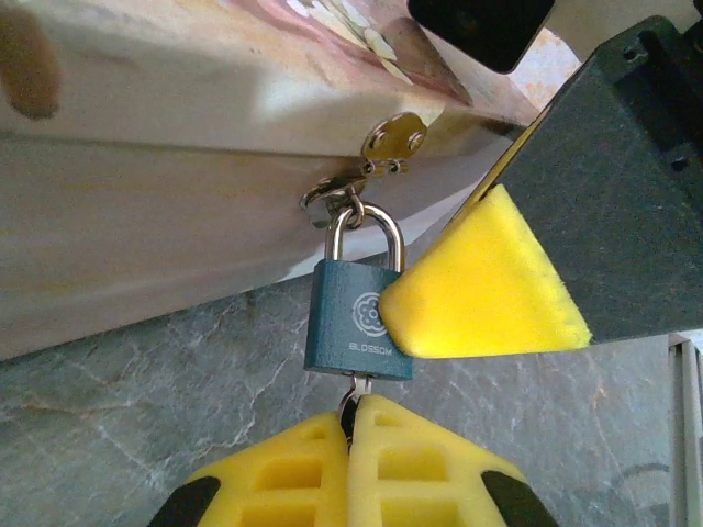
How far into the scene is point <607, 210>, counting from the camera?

7.9 cm.

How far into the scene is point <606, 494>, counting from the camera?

24.1 cm.

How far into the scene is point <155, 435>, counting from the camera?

11.4 cm.

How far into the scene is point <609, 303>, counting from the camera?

7.8 cm.

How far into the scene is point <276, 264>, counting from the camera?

13.5 cm.

